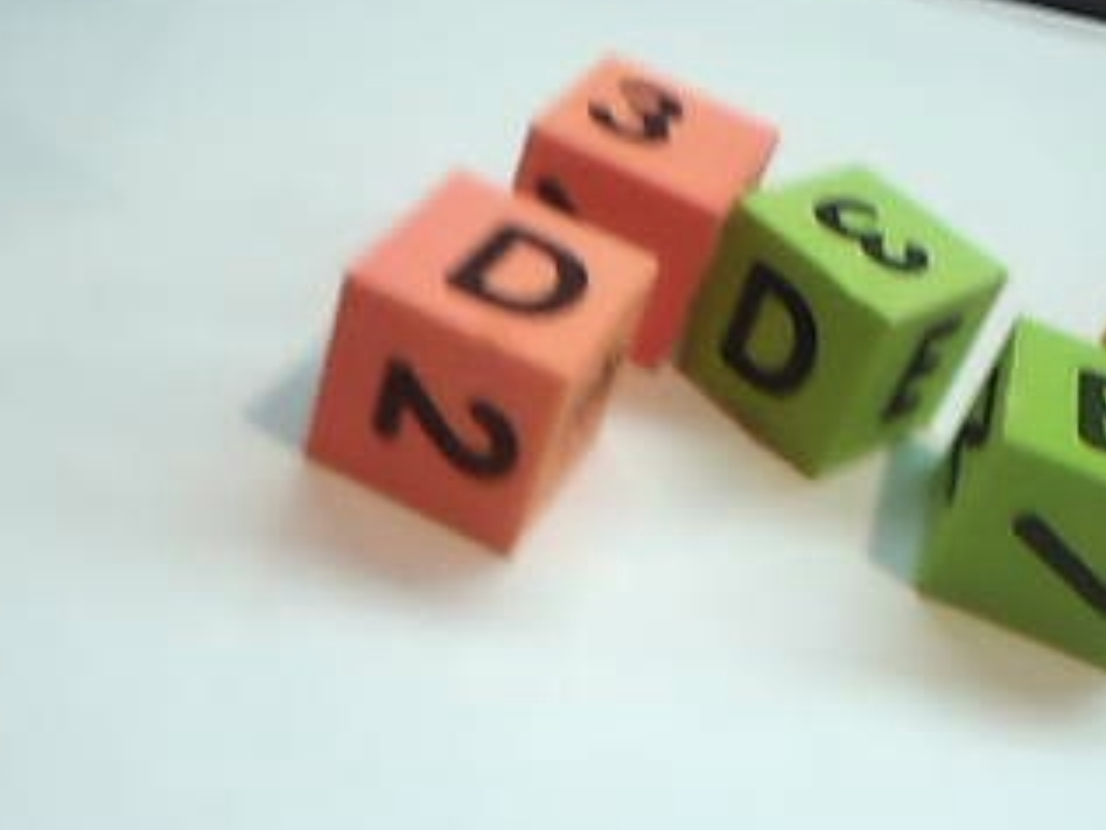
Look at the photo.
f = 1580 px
Prompt: What's the minimum gripper opening that fits around the green block located at 845,302? In cm, please. Leave out the unit.
Response: 6.8

